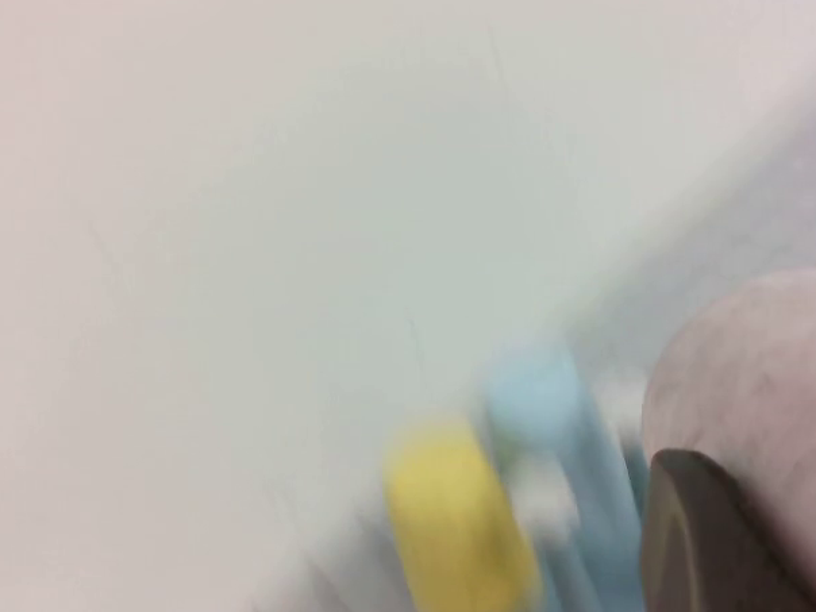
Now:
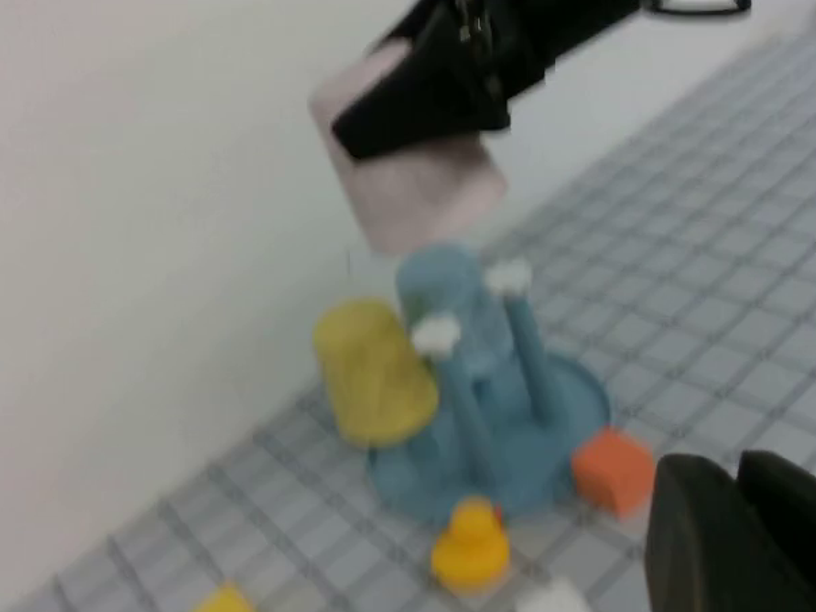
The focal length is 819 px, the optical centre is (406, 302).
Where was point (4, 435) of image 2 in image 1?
[4, 565]
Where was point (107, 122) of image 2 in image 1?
[133, 197]
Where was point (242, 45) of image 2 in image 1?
[295, 101]
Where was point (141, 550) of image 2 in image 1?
out of view
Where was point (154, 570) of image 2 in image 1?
out of view
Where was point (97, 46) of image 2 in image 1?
[122, 108]
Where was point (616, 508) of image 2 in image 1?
out of view
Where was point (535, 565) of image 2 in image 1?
out of view
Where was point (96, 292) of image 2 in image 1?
[116, 395]
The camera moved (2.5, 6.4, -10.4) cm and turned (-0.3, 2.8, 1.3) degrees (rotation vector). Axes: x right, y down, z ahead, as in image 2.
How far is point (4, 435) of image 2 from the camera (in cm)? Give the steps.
Match in image 1: (4, 565)
Lens distortion: small
With the camera's turn undone = (4, 565) rotated by (0.3, -2.8, -1.3) degrees = (-40, 577)
Shift in y = 577 − 435 = 142 px
Pixels from centre = 577 − 302 = 275 px
Depth = (focal length × move down − pixels from centre × move ahead) ÷ shift = (819 × 6.4 − 275 × (-10.4)) ÷ 142 = (5241.6 − (-2860)) ÷ 142 = 8101.6 ÷ 142 = 57.1 cm
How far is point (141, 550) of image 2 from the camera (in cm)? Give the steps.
Match in image 1: out of view, so can't triangulate
Estimated depth ≈ 63.3 cm
